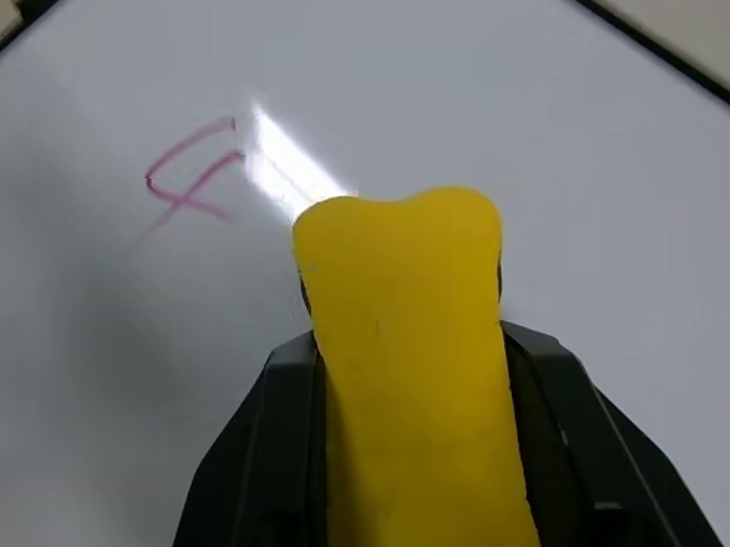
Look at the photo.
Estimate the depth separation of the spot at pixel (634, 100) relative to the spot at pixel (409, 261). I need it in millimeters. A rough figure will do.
55 millimeters, approximately.

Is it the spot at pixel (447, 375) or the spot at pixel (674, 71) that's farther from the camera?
It would be the spot at pixel (674, 71).

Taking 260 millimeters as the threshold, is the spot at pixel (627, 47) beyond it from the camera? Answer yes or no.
no

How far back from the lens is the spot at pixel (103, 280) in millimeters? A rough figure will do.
145 millimeters or so.

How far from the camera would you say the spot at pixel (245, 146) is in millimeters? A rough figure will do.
Around 151 millimeters.

